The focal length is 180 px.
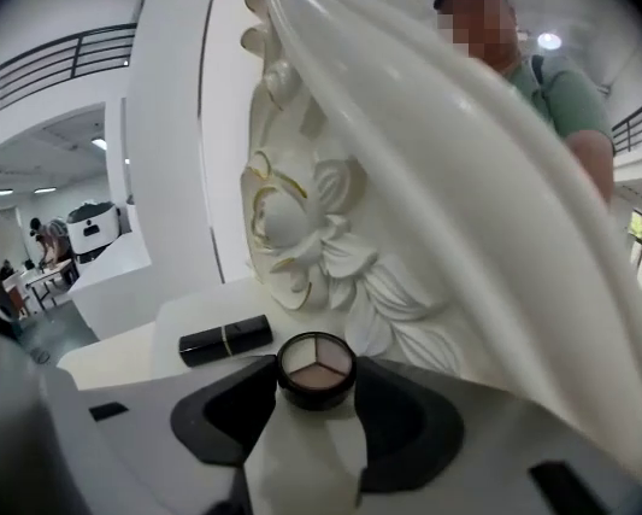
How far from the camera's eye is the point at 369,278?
3.43 inches

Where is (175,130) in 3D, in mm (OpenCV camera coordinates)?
(-468, -425, 429)

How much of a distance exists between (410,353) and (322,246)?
0.074 metres

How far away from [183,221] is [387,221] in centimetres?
69.5

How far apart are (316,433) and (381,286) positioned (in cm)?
9.2

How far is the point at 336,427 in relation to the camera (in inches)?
3.20

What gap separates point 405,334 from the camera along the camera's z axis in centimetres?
7.8

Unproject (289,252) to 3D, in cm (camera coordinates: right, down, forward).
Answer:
(-1.9, -0.3, 11.1)

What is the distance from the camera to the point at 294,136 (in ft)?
0.322

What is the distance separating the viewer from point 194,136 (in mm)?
476

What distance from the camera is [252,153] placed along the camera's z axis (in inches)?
5.66

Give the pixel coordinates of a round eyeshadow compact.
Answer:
(316,370)

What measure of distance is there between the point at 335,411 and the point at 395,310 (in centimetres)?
8.0

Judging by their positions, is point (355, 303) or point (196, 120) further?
point (196, 120)

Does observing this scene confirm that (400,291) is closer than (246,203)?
Yes

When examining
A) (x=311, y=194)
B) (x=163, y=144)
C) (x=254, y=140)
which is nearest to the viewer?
(x=311, y=194)

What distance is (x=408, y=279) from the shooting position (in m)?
0.070

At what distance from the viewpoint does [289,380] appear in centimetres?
10.0
